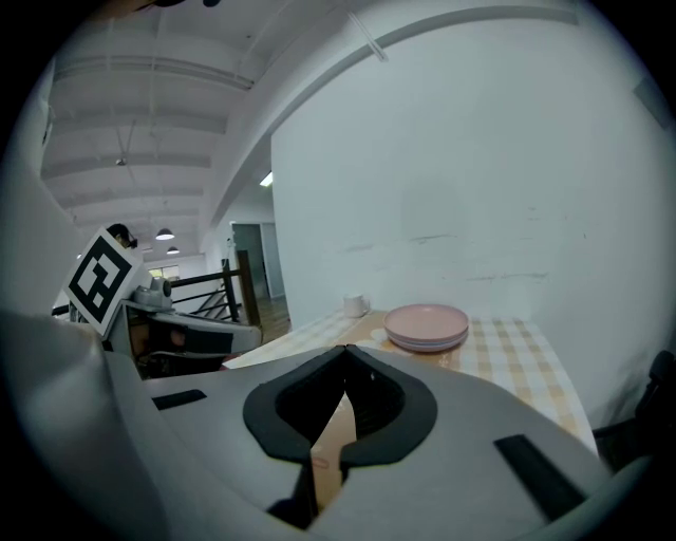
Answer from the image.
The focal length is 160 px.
Please tell me the depth of the point at (x=246, y=191) as seen from the camera. A rough figure will do.
=> The photo places the point at (x=246, y=191) at a depth of 4090 millimetres.
What's the depth to the point at (x=408, y=143)? A rough figure will do.
=> Seen from the camera, the point at (x=408, y=143) lies at a depth of 436 millimetres.
is the point at (x=432, y=222) behind the point at (x=237, y=241) depth-wise
(Y/N)
=> N
Estimate depth: the point at (x=398, y=241). A rough figure will do.
=> The z-distance from the camera to the point at (x=398, y=241) is 529 millimetres.
What depth does the camera see the point at (x=225, y=164) at? A rough figure will do.
=> The point at (x=225, y=164) is at a depth of 1706 millimetres.
